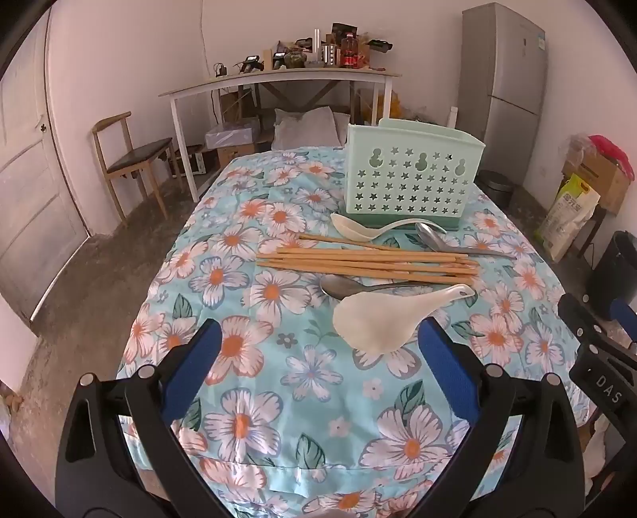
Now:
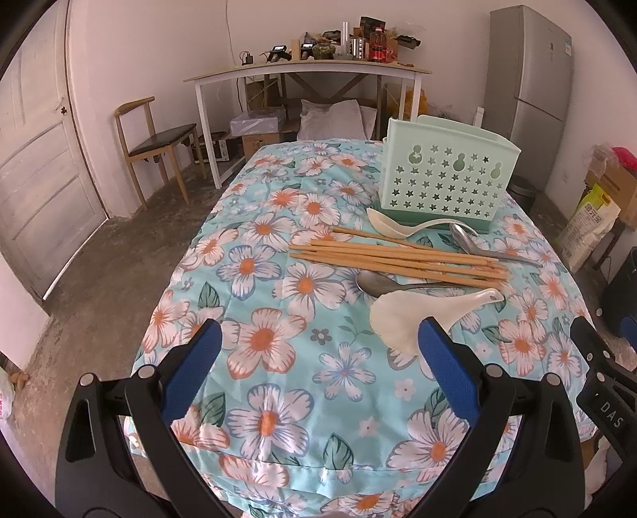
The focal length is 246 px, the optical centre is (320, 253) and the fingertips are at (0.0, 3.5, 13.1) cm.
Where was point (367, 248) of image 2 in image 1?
[332, 252]
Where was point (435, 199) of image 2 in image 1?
[399, 200]
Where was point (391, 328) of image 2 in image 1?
[356, 329]
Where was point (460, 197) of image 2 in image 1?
[425, 196]
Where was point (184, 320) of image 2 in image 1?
[160, 331]
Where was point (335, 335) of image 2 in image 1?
[301, 338]
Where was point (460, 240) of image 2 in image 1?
[428, 239]
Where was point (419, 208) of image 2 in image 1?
[384, 210]
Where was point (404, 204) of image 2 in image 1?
[369, 207]
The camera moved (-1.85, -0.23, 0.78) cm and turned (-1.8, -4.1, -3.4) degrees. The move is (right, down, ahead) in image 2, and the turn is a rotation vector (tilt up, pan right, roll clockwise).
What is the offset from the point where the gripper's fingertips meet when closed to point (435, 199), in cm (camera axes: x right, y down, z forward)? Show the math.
In image 1: (399, 200)
Lens distortion: too large to triangulate
Depth ≈ 29.2 cm
Right of the camera ≈ 15.2 cm
Down from the camera ≈ -7.1 cm
From the fingertips = (right, down, depth) - fingertips = (15.2, -7.1, 29.2) - (0.0, 3.5, 13.1) = (15.2, -10.6, 16.1) cm
Between the fingers? no
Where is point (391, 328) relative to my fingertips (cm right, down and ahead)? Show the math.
In image 1: (356, 329)
Lens distortion: too large to triangulate
Depth ≈ 19.8 cm
Right of the camera ≈ 6.2 cm
Down from the camera ≈ 6.4 cm
From the fingertips = (right, down, depth) - fingertips = (6.2, 6.4, 19.8) - (0.0, 3.5, 13.1) = (6.2, 2.9, 6.7) cm
Between the fingers? no
